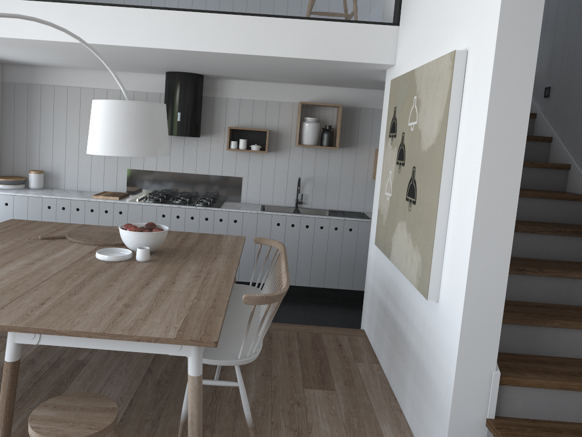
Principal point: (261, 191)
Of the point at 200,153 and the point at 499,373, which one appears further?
the point at 200,153

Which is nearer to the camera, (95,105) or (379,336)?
(95,105)

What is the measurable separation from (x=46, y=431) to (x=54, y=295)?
26.6 inches

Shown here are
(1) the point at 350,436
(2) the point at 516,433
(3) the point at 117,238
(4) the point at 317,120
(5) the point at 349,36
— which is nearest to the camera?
(2) the point at 516,433

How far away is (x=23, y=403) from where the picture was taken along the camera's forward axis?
2759 millimetres

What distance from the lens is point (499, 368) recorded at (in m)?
2.32

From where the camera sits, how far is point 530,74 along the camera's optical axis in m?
2.08

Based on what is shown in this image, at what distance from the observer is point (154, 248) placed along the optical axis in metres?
3.17

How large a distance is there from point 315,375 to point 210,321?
1.47 meters

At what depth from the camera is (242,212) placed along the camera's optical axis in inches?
209

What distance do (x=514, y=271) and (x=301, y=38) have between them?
86.4 inches

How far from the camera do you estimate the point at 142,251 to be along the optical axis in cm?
299

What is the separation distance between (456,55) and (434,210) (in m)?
0.75

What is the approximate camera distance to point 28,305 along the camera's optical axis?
2.18 metres

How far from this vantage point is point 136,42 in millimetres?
3827

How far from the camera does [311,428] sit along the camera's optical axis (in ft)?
8.91

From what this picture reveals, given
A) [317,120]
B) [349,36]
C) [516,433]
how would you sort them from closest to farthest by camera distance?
1. [516,433]
2. [349,36]
3. [317,120]

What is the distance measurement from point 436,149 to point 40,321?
198 cm

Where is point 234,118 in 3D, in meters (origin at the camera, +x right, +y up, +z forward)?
(-0.32, 0.84, 5.76)

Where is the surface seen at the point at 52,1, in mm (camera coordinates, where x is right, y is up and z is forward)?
(-1596, 1439, 3806)

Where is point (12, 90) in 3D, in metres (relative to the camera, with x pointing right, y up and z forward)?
(-2.88, 1.16, 5.78)

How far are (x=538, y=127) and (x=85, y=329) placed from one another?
363 cm
